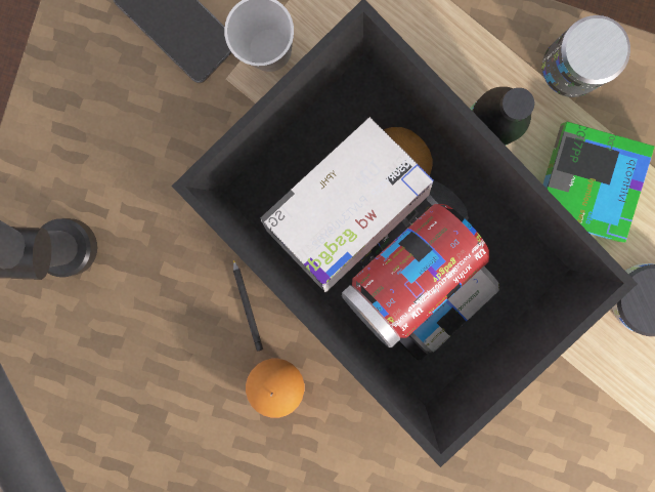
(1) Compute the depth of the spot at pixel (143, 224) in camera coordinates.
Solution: 107cm
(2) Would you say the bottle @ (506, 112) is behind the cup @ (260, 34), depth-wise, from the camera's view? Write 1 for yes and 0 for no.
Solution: 0
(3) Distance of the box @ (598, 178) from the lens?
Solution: 101cm
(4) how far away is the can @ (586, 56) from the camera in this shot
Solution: 93cm
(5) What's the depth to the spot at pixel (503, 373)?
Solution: 90cm
